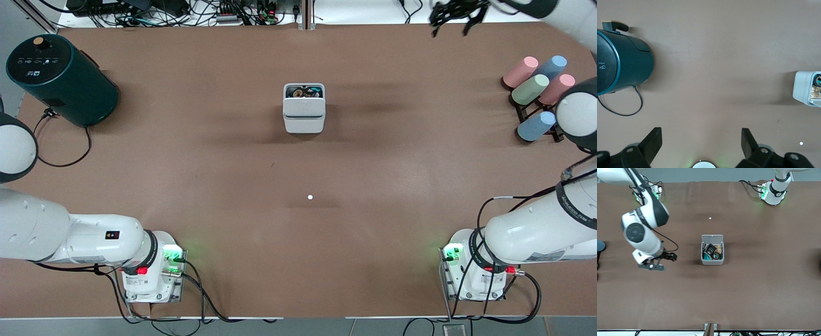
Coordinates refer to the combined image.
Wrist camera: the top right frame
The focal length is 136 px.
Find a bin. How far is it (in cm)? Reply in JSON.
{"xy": [803, 89], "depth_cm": 59.5}
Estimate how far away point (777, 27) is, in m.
0.631
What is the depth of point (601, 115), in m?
0.709
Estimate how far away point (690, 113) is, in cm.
70.6
